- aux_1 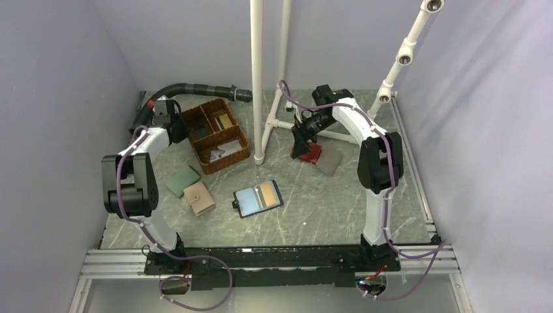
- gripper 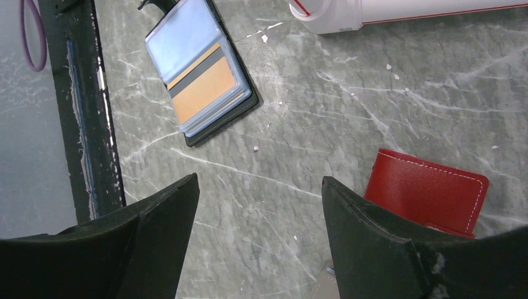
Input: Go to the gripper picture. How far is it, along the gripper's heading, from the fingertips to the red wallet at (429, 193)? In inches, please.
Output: The remaining forward travel before the fingers are even with the red wallet at (429, 193) is 0.7 inches.
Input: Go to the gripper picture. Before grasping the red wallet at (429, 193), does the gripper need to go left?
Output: Nope.
